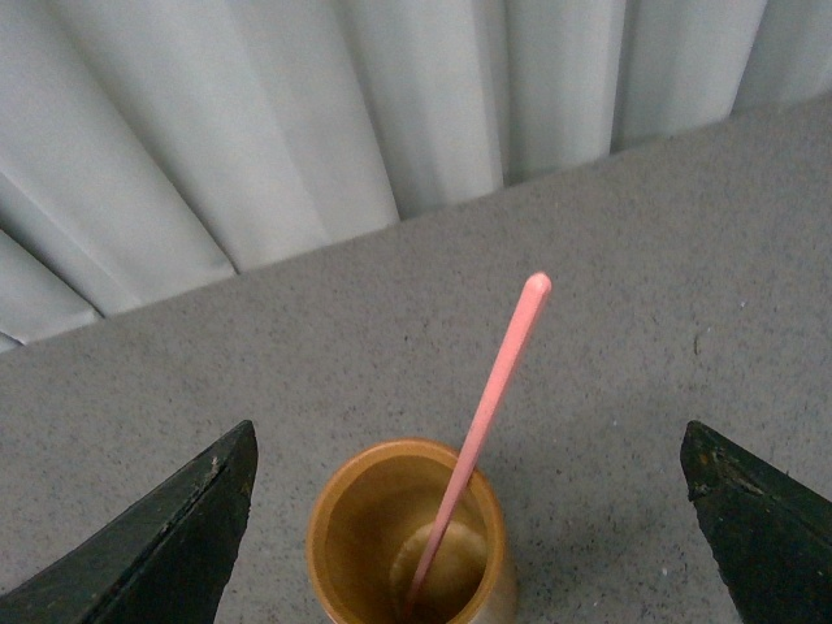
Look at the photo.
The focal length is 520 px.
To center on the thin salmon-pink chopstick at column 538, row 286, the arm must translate right.
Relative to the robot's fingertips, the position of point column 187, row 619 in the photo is lower.
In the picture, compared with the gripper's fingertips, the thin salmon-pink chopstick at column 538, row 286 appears higher.
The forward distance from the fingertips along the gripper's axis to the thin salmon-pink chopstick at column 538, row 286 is 6.9 cm.
